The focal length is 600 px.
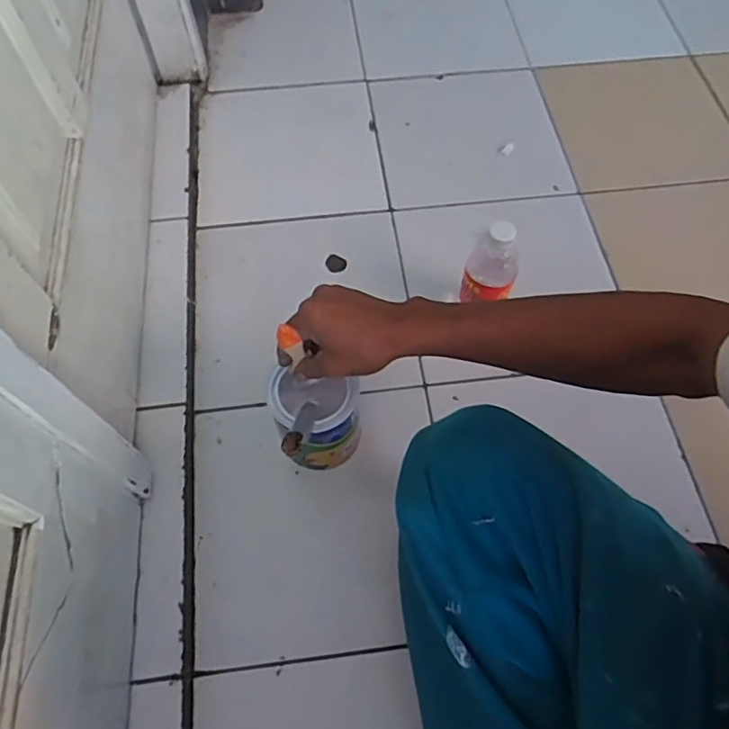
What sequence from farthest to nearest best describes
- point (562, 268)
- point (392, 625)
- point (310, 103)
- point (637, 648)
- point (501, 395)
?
point (310, 103), point (562, 268), point (501, 395), point (392, 625), point (637, 648)

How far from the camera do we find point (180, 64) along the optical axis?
101.5 cm

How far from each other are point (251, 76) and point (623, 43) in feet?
2.699

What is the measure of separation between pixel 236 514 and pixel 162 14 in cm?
78.2

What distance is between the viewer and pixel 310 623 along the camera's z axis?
0.659 meters

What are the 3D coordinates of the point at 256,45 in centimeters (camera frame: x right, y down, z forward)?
(-20.5, -60.9, 114.1)

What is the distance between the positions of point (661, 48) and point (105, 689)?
61.56 inches

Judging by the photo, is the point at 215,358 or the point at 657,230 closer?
the point at 215,358

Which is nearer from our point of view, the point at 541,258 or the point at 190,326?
the point at 190,326

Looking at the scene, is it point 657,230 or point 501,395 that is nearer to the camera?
point 501,395

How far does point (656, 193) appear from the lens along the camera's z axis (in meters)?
0.982

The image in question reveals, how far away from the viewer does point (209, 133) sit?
1.026m

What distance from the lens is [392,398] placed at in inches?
30.69

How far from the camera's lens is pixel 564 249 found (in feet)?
3.020

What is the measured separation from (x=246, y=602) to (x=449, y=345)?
37.7 centimetres

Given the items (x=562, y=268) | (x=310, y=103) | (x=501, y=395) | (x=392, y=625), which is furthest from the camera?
(x=310, y=103)

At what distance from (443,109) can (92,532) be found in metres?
0.843

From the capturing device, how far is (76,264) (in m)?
0.610

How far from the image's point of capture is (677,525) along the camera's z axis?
2.356 ft

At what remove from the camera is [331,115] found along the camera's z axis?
1.024 metres

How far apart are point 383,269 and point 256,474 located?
1.143 feet

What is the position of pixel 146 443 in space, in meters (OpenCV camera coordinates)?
(-0.263, 0.095, 0.721)

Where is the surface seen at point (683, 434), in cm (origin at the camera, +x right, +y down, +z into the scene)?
(40.1, 8.8, 75.2)
